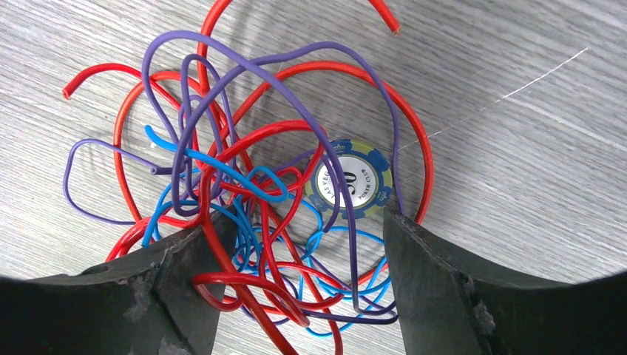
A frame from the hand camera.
> With respect to the gripper, is the poker chip located on the left or on the right?
right
> How far away along the pointing direction is the poker chip from the gripper fingertips? Answer in m. Roughly is fine.
0.01
